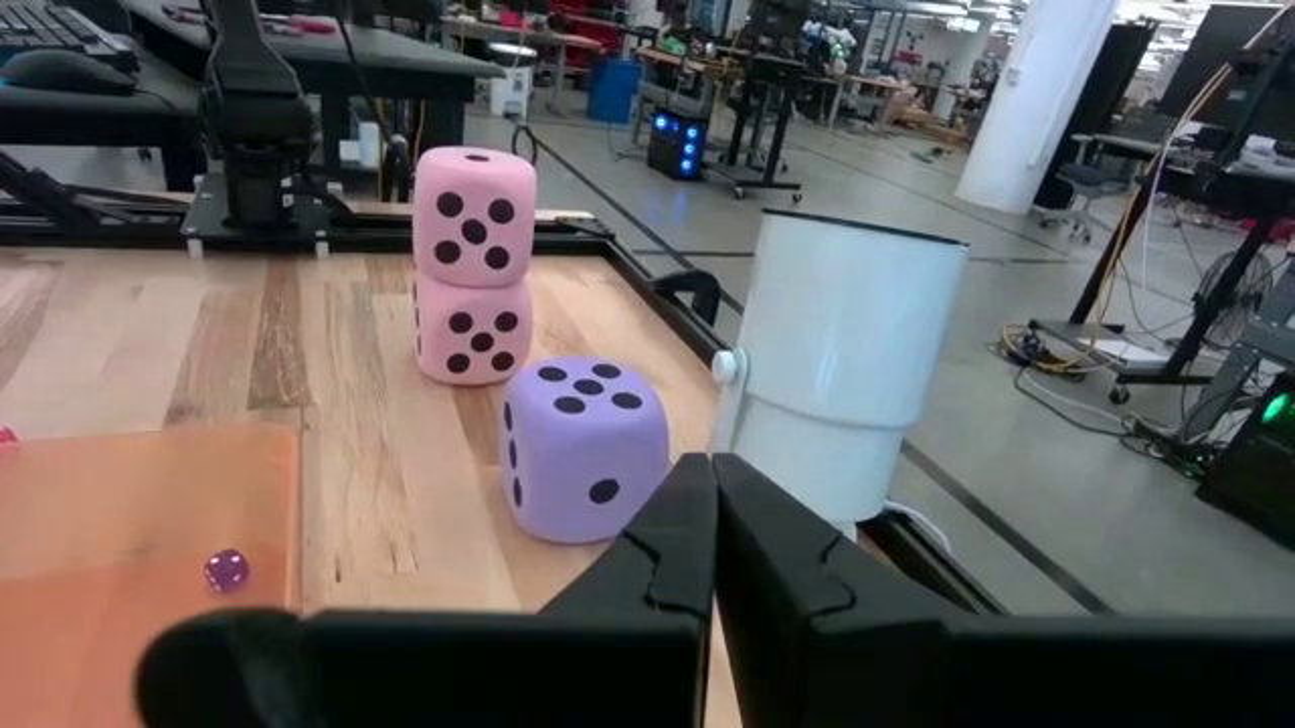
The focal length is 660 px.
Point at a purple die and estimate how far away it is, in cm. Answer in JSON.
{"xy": [587, 431], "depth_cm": 33.7}
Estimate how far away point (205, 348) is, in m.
0.481
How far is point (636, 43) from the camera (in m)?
5.128
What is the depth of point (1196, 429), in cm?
239.2
